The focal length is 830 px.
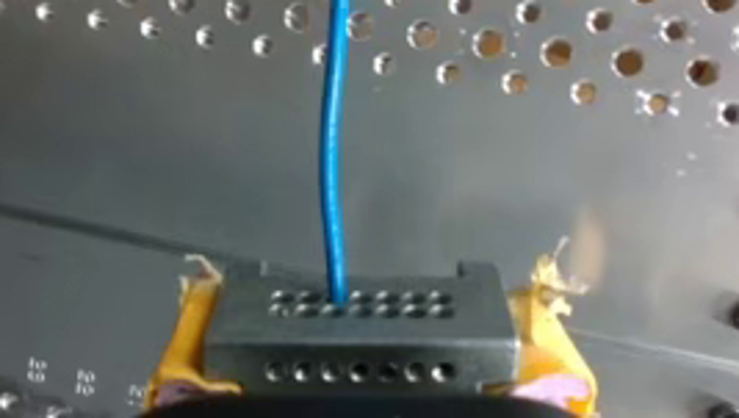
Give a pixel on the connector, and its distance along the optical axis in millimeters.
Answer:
[355, 308], 119 millimeters

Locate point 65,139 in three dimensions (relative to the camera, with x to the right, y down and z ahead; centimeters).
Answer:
(-10.5, -2.4, 28.8)

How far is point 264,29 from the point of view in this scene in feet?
0.88

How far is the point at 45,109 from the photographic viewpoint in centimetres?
28.9

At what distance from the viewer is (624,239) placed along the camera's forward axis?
0.24 meters

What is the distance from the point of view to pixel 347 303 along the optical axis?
12.0 cm

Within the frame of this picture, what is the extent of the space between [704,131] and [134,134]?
0.18 meters

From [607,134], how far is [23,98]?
196mm

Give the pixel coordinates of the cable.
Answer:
(333, 112)

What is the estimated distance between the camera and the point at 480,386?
0.11m

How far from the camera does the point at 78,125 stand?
286mm

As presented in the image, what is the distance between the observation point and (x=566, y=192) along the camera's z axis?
0.25m

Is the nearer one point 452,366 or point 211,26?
point 452,366

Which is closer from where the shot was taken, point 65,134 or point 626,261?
point 626,261

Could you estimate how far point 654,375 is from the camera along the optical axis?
0.24 m

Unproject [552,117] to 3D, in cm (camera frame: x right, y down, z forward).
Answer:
(5.3, -2.7, 24.6)

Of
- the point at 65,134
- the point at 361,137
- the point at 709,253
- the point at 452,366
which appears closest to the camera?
the point at 452,366

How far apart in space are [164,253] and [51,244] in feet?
0.14

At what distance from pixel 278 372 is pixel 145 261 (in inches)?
7.10
